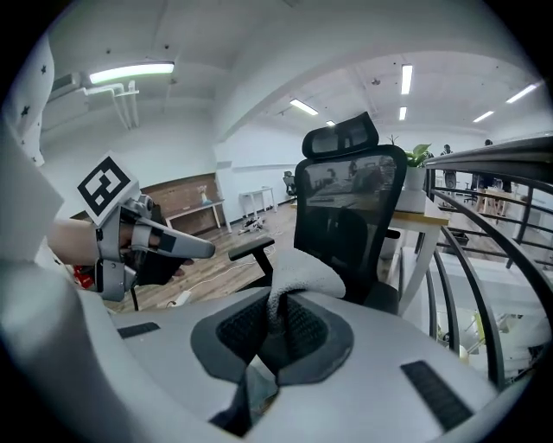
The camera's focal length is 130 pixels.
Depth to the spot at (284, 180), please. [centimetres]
It's roughly 446.9 cm from the lens.
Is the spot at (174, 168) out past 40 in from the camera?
Yes
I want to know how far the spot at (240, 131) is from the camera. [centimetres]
Roughly 305.6 cm.
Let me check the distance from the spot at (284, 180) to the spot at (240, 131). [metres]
Approximately 2.139 m.
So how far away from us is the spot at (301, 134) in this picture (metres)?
Looks like 4.724 m.
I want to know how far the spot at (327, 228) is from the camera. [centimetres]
55.8 cm or so.
